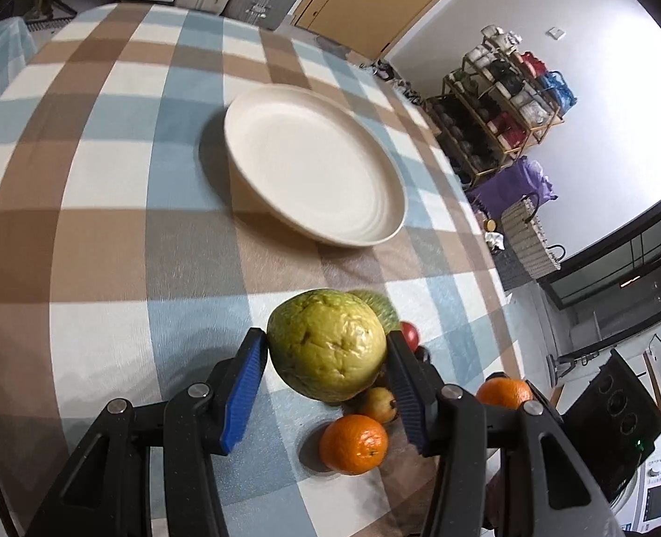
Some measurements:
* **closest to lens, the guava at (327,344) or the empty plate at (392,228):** The guava
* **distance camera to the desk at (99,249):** 0.13 m
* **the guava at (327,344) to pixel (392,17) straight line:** 2.66 m
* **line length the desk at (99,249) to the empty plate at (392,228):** 0.24 m
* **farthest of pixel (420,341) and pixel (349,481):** Pixel (420,341)
